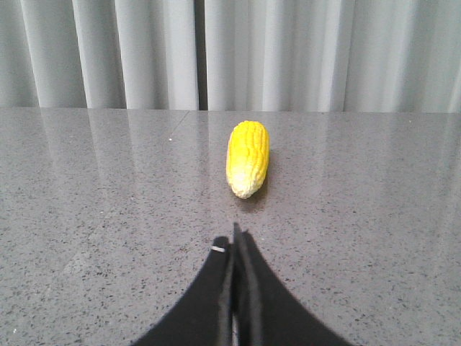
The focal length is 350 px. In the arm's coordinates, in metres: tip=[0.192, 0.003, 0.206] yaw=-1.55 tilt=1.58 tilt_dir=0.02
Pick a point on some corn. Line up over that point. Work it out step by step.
Corn: at (248, 158)
Where the gripper would land: below the picture
Gap right in the picture ~ 0.013 m
Gap up in the picture ~ 0.250 m
Picture right, in the arm's axes = (cos(yaw), sin(yaw)) = (cos(-1.55), sin(-1.55)) = (0.021, -1.000)
Picture up, in the arm's axes = (-sin(yaw), cos(yaw)) = (1.000, 0.021)
Move = gap right * picture right + gap up * picture up = 0.013 * (0.021, -1.000) + 0.250 * (1.000, 0.021) = (0.250, -0.008) m
Target = tip + move = (0.192, 0.003) + (0.250, -0.008) = (0.442, -0.005) m
Length of the move = sqrt(0.250**2 + (-0.008)**2) = 0.250 m
Lined up before moving (within 0.02 m)? 0.250 >= 0.02, so no
